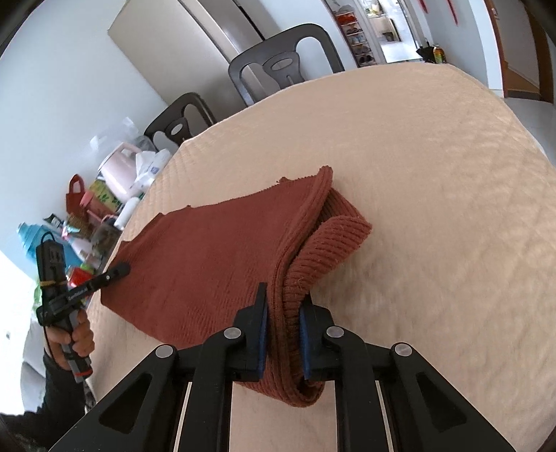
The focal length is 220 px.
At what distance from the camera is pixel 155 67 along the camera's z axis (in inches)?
35.69

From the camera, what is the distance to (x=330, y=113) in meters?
0.320

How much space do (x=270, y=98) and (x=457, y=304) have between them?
610mm

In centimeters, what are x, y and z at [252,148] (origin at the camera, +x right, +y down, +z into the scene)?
(-4.6, -13.9, 38.1)

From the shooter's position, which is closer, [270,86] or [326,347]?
[326,347]

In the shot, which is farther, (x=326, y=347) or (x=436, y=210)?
(x=436, y=210)

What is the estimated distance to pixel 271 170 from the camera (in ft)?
0.974

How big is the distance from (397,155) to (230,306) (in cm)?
21.2

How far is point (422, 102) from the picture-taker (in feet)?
0.742

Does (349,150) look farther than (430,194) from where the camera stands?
Yes

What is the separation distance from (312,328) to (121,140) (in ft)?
3.611

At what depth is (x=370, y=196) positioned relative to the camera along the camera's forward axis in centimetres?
18.5

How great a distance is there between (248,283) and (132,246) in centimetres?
26.4

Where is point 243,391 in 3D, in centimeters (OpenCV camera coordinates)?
(-2.6, 12.4, 13.3)

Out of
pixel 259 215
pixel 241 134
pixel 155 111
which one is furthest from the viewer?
pixel 155 111

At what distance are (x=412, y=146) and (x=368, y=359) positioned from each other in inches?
8.49

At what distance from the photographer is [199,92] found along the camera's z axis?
3.406ft

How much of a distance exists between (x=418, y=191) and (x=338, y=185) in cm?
8.1

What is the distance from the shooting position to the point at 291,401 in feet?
0.281

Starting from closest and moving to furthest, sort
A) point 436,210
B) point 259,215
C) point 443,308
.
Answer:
1. point 443,308
2. point 436,210
3. point 259,215

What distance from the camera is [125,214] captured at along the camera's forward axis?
1.946 feet

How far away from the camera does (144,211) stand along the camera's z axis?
0.524 metres

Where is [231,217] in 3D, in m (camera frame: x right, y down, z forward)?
(-0.051, -0.010, 0.245)
